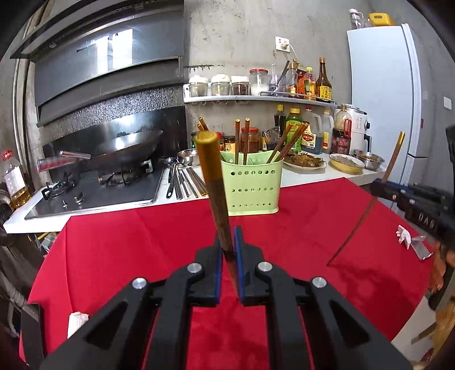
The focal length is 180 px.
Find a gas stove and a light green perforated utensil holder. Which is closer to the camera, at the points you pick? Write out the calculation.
Gas stove: pixel (90, 190), depth ~ 54.3 cm
Light green perforated utensil holder: pixel (252, 186), depth ~ 38.4 cm
Depths: 38.4 < 54.3
Answer: light green perforated utensil holder
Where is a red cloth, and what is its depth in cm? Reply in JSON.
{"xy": [98, 252], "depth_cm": 29.3}
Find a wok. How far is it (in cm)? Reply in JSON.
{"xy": [116, 154], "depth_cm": 45.2}
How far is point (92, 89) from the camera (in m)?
0.543
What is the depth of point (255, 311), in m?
0.206
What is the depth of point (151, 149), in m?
0.583
